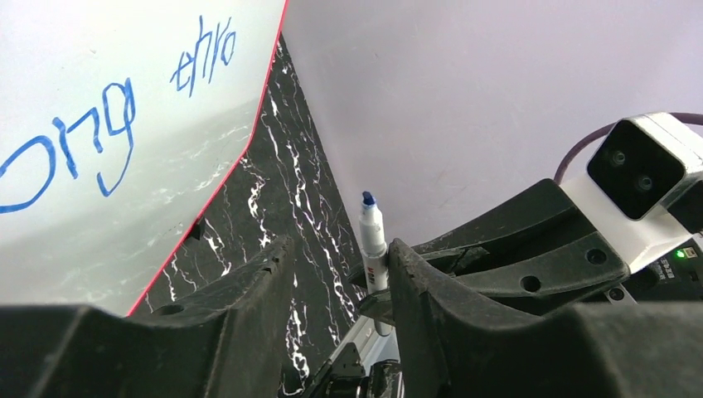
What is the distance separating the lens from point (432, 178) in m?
0.665

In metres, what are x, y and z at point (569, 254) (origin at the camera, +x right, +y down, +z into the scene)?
(0.107, 0.025, 0.169)

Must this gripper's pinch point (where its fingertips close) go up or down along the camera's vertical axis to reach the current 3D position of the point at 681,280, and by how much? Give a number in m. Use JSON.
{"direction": "down", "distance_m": 0.028}

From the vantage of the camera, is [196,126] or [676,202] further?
[196,126]

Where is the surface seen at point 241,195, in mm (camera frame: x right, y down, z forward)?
(-140, -10, 486)

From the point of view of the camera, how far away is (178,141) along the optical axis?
24.0 centimetres

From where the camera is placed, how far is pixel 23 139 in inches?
4.56

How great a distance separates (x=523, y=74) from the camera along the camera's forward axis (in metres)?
0.564

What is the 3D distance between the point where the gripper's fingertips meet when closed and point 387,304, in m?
0.034

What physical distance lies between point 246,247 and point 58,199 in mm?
328

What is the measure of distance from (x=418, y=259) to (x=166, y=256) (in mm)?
294

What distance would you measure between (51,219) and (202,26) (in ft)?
0.412

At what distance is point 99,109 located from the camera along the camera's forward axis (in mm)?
146

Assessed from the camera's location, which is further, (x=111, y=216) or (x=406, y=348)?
(x=111, y=216)

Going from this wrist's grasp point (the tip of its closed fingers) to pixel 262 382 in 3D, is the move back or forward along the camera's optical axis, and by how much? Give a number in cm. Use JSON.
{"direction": "back", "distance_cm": 5.4}

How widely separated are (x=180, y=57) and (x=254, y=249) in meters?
0.323

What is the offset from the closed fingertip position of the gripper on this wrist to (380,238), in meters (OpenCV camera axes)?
(0.015, -0.005, -0.020)

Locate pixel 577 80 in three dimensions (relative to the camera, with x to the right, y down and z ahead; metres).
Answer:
(0.353, -0.186, 0.538)

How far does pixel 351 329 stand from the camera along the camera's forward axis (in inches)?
24.91

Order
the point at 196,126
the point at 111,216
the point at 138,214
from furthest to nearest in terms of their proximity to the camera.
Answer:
the point at 196,126, the point at 138,214, the point at 111,216

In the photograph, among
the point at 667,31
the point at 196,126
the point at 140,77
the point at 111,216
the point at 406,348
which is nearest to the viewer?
the point at 406,348

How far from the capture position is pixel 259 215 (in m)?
0.506

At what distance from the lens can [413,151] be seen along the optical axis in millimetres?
666

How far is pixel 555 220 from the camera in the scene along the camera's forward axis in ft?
0.597

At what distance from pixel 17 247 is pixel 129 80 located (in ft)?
0.263

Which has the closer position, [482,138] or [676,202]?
[676,202]

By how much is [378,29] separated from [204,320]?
66.5 centimetres
